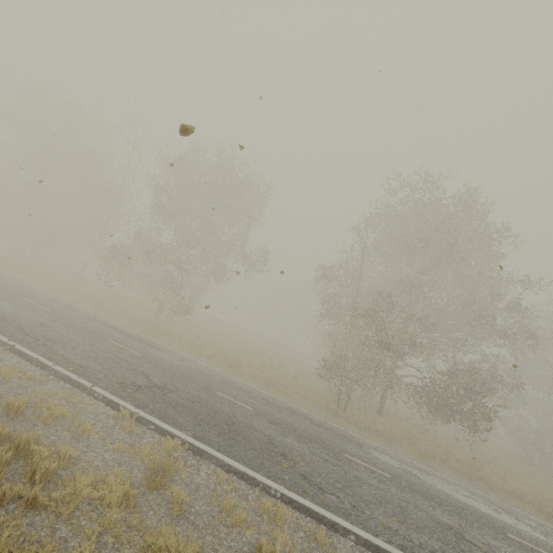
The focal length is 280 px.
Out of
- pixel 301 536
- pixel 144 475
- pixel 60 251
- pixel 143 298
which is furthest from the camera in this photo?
pixel 143 298

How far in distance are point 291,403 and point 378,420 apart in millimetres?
6441

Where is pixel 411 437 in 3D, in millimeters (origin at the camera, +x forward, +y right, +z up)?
(15781, 7718, -9198)

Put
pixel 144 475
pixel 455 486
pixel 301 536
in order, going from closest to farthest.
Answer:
pixel 144 475 < pixel 301 536 < pixel 455 486

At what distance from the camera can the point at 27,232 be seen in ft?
76.8

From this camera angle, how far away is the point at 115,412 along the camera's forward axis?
6.79m

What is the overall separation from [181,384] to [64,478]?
560cm

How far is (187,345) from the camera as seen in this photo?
58.0 ft

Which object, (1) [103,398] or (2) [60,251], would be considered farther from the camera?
(2) [60,251]

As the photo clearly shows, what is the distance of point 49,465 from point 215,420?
442 cm

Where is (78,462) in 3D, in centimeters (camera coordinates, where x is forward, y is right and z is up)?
(484, -347, -326)

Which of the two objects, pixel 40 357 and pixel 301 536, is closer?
pixel 301 536

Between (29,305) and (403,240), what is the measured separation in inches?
772

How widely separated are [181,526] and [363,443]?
30.4 ft

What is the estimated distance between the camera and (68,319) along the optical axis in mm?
12156

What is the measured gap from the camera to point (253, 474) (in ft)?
20.6

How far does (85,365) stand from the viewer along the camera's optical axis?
8375mm

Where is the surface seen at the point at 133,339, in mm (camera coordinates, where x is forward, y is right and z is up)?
(13312, -6885, -3016)

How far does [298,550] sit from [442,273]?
20.5m

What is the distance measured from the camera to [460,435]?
2486cm

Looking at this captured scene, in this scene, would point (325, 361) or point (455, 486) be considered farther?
point (325, 361)

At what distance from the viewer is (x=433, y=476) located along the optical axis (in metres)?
10.9
